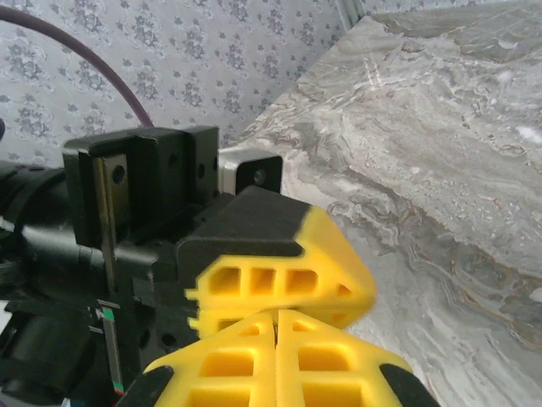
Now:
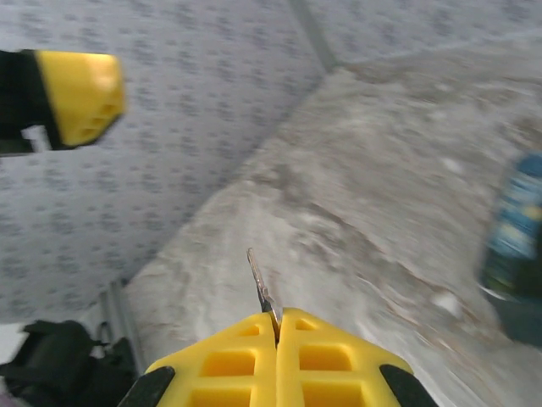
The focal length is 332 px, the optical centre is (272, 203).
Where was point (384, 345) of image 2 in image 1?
[469, 343]
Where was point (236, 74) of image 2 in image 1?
[251, 13]
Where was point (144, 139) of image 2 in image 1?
[141, 82]
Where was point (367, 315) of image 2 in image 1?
[440, 304]
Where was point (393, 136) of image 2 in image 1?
[447, 98]
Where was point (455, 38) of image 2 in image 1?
out of view
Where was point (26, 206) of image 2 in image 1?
out of view
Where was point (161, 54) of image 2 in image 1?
out of view
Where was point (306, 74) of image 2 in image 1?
[325, 22]
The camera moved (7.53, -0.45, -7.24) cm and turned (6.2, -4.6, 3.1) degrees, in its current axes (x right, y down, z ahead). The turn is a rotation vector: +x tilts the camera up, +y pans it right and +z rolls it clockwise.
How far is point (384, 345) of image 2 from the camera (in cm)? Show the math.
Same point in image 1: (469, 343)
Lens distortion: small
Corrected for the turn = (469, 343) rotated by (-6.2, 4.6, -3.1) degrees = (529, 384)
Shift in x = 529 - 384 = 145 px
Pixels from centre = 529 - 272 = 257 px
Depth = (focal length * move right - pixels from centre * move ahead) / shift = (332 * 7.53 - 257 * (-7.24)) / 145 = (2499.96 - (-1860.68)) / 145 = 4360.64 / 145 = 30.1 cm
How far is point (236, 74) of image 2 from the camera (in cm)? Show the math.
Same point in image 1: (251, 13)
Lens distortion: small
Corrected for the turn = (251, 13) rotated by (-6.2, 4.6, -3.1) degrees = (269, 59)
Shift in x = 269 - 236 = 33 px
Pixels from centre = 269 - 272 = -3 px
Depth = (focal length * move right - pixels from centre * move ahead) / shift = (332 * 7.53 - (-3) * (-7.24)) / 33 = (2499.96 - 21.72) / 33 = 2478.24 / 33 = 75.1 cm
